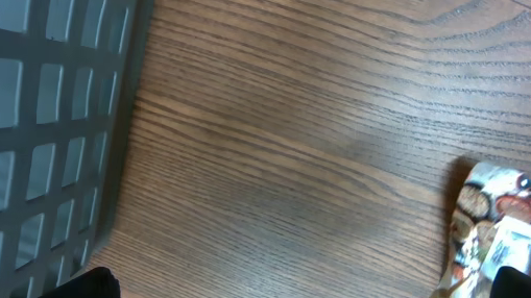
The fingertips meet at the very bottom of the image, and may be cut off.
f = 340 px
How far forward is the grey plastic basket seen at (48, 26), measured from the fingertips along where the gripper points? 8.3cm.
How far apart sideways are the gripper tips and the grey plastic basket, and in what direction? Left by 10.5cm.
